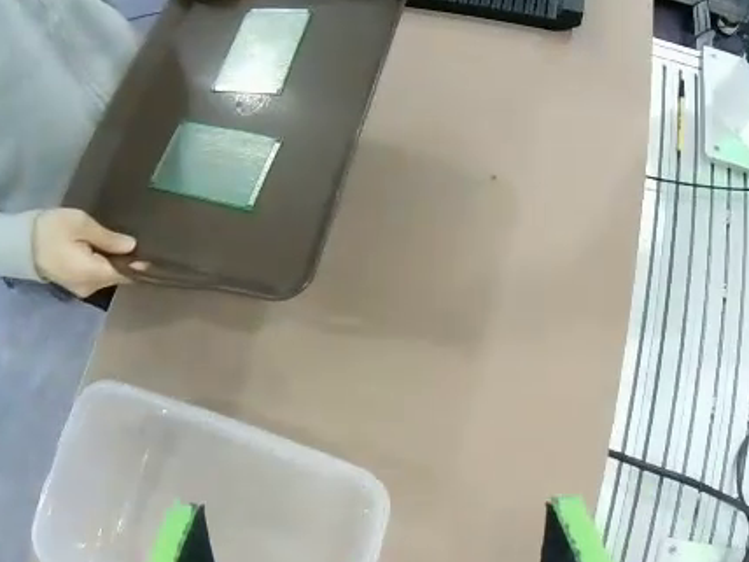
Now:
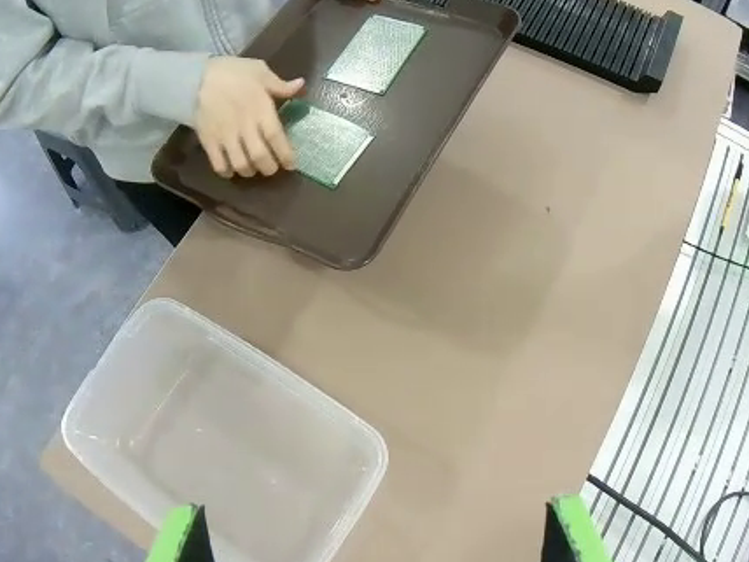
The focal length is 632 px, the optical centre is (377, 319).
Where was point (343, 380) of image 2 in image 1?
[318, 419]
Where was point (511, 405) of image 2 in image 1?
[506, 401]
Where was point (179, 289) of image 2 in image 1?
[116, 366]
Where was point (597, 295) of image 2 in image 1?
[569, 257]
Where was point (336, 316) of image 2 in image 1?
[293, 350]
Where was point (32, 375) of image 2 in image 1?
[10, 470]
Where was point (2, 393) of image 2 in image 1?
out of view
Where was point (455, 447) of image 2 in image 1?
[457, 462]
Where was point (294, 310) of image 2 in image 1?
[247, 355]
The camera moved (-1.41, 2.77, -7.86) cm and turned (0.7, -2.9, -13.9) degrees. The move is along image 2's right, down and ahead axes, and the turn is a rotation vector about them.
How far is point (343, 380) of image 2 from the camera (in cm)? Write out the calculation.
Match in image 1: (318, 419)
Lens distortion: small
With the camera's turn undone = (318, 419) rotated by (-0.7, 2.9, 13.9) degrees = (327, 413)
Shift in y = 413 - 380 = 33 px
Pixels from centre = 413 - 319 = 94 px
Depth = (focal length · move down - pixels from centre · move ahead) / shift = (632 · 2.77 - 94 · (-7.86)) / 33 = (1750.64 - (-738.84)) / 33 = 2489.48 / 33 = 75.4 cm
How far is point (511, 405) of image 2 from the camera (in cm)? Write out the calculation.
Match in image 1: (506, 401)
Lens distortion: small
With the camera's turn undone = (506, 401) rotated by (-0.7, 2.9, 13.9) degrees = (515, 443)
Shift in y = 443 - 405 = 38 px
Pixels from centre = 443 - 319 = 124 px
Depth = (focal length · move down - pixels from centre · move ahead) / shift = (632 · 2.77 - 124 · (-7.86)) / 38 = (1750.64 - (-974.64)) / 38 = 2725.28 / 38 = 71.7 cm
